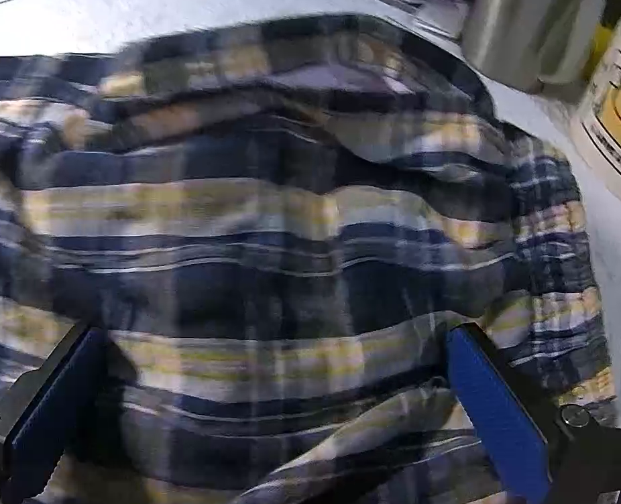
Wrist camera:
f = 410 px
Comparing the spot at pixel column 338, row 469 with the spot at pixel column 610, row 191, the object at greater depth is the spot at pixel column 610, row 191.
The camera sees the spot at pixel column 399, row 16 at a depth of 0.268 meters.
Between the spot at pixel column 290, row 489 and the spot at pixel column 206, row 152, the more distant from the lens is the spot at pixel column 206, row 152.
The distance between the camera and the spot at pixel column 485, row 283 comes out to 0.104 meters.
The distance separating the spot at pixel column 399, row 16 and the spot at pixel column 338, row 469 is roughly 0.294 meters.
